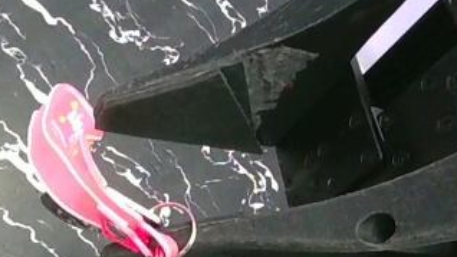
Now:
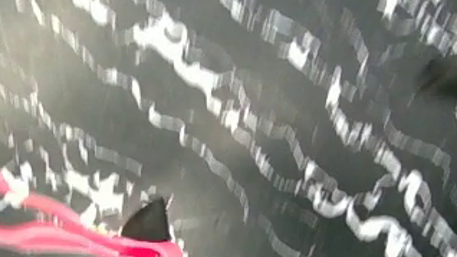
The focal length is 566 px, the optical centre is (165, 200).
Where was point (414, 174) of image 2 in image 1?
out of view
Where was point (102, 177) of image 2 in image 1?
out of view
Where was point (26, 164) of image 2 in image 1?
out of view
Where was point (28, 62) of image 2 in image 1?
out of view
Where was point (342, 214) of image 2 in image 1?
out of view
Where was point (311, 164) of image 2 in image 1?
out of view
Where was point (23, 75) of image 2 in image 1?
out of view
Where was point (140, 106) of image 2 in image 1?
out of view
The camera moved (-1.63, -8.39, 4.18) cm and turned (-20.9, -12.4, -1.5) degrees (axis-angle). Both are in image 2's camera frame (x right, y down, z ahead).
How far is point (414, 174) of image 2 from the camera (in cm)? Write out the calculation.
Same point in image 1: out of view, so can't triangulate
Estimated depth ≈ 42.4 cm
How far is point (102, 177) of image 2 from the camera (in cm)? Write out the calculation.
Same point in image 1: out of view, so can't triangulate
Estimated depth ≈ 34.8 cm
